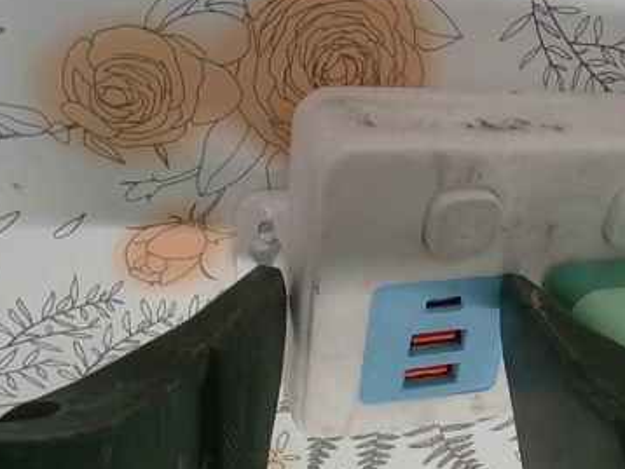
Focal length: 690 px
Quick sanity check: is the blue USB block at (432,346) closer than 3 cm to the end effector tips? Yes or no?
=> yes
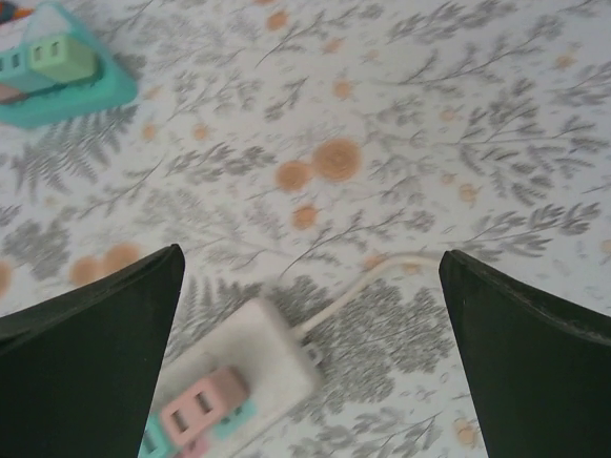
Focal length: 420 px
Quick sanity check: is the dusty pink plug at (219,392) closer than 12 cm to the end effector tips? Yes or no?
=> no
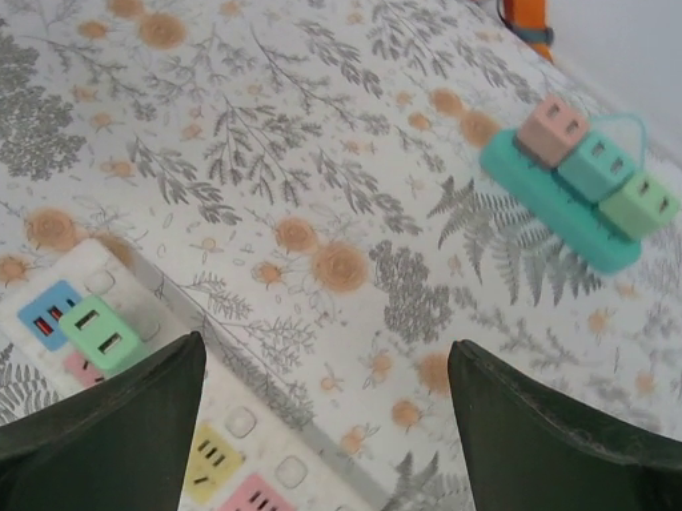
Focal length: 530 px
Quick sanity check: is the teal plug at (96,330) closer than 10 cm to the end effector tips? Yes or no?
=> no
